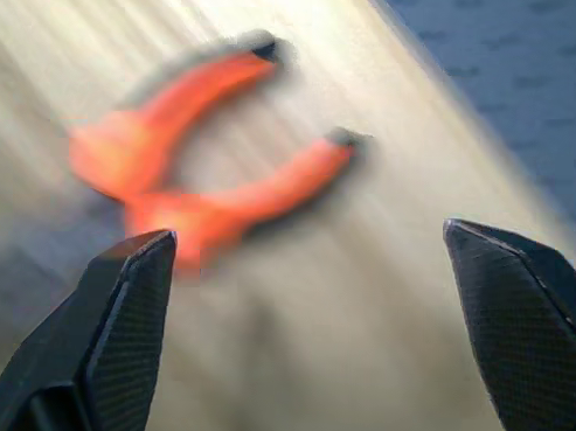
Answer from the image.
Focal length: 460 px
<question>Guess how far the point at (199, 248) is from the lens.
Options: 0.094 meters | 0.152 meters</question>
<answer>0.152 meters</answer>
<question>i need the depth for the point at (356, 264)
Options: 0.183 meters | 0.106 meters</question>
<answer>0.183 meters</answer>
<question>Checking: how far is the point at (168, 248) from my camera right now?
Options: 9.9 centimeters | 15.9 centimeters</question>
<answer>9.9 centimeters</answer>
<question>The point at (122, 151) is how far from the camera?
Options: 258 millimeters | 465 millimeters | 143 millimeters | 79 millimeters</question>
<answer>143 millimeters</answer>
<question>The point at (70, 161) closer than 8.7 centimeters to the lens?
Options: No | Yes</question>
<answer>No</answer>
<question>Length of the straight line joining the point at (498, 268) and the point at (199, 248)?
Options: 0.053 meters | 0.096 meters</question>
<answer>0.096 meters</answer>
